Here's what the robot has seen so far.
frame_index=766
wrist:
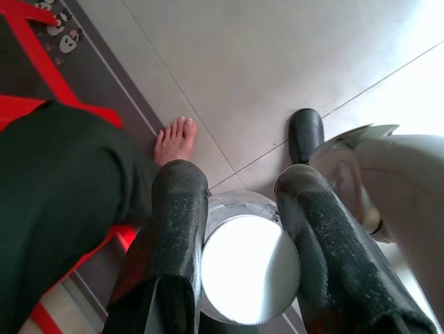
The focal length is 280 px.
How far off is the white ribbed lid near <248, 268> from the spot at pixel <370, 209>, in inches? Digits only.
8.1
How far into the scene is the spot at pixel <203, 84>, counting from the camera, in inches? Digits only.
25.3
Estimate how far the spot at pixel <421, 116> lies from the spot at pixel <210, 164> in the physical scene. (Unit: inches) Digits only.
18.2
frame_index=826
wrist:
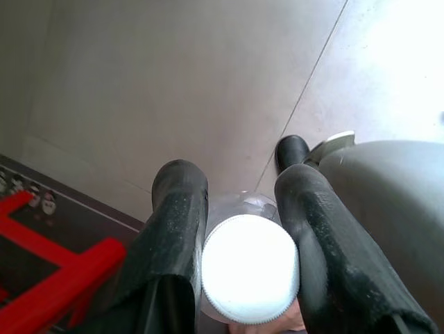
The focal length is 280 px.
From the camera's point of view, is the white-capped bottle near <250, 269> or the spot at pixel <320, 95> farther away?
spot at pixel <320, 95>
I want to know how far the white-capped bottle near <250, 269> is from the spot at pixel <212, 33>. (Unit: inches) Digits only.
23.7
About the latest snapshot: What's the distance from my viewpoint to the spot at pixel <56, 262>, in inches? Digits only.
23.6
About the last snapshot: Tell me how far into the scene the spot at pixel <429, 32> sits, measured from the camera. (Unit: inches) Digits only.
21.3
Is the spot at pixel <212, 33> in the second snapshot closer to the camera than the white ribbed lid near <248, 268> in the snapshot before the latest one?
nope
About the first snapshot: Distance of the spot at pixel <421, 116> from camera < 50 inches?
yep
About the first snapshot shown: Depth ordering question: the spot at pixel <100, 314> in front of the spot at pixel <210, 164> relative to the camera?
nope
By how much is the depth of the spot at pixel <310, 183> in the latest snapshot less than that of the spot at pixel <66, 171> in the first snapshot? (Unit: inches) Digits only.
4.4
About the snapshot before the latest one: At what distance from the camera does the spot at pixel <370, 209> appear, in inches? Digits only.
9.4
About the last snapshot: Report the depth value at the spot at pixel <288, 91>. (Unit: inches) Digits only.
23.5
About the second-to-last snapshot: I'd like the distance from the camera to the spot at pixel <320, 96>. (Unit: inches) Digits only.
24.0
